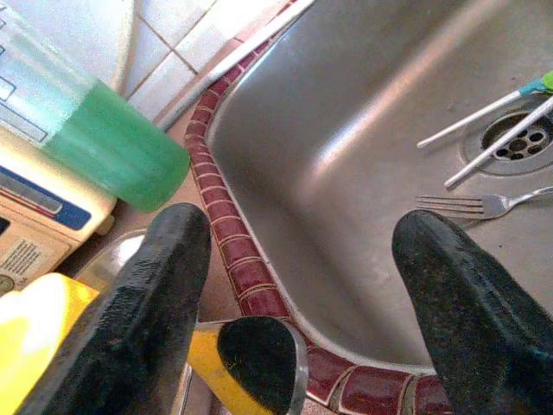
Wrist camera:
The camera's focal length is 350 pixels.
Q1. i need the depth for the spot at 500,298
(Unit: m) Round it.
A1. 0.06 meters

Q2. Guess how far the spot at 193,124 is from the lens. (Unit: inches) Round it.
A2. 12 inches

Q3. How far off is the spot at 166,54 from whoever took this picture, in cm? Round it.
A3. 38 centimeters

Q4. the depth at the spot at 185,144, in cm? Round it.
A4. 29 centimeters

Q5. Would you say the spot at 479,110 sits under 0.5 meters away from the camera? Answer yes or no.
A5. yes

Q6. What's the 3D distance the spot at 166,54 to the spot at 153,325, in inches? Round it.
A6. 15 inches

